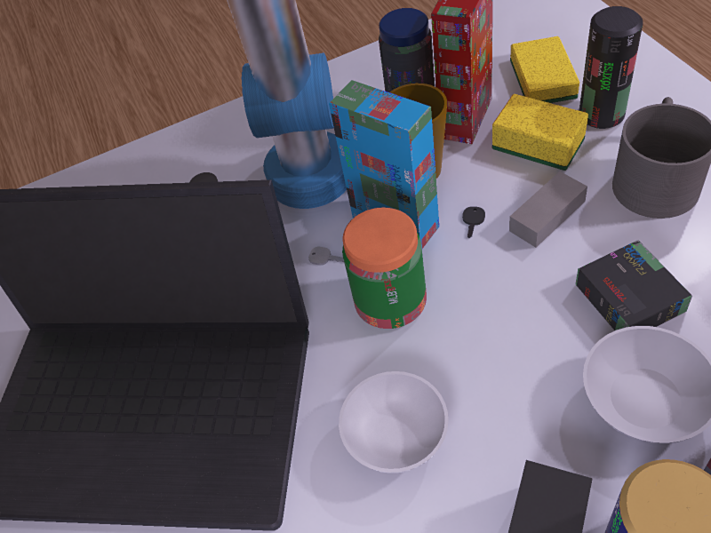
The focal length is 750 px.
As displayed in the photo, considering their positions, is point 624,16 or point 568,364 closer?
point 568,364

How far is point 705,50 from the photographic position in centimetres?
199.2

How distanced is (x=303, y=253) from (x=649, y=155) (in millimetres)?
401

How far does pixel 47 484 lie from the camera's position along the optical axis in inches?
26.85

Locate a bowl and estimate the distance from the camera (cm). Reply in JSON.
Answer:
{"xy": [393, 422], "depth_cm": 68.2}

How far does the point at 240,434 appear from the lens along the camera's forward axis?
68.6 cm

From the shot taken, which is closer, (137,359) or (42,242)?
(42,242)

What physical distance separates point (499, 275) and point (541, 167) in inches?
6.40

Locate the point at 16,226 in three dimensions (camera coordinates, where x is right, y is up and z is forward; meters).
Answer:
(-0.310, 0.036, 0.684)

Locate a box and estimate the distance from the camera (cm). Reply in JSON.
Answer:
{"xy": [387, 154], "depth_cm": 71.3}

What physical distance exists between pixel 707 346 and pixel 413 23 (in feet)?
1.50

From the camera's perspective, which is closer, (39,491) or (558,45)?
(39,491)

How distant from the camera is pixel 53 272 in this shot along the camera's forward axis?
28.56 inches

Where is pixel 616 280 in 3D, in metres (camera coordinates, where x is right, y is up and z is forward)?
(0.249, -0.013, 0.715)

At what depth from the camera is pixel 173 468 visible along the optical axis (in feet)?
2.21

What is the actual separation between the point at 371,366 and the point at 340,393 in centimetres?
4.0

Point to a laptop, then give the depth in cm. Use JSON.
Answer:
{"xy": [150, 355], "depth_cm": 75.3}

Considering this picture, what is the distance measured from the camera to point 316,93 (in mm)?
755

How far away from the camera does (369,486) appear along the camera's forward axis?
0.65m

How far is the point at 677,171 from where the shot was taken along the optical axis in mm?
733

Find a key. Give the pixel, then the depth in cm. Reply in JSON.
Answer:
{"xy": [323, 256], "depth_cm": 81.4}
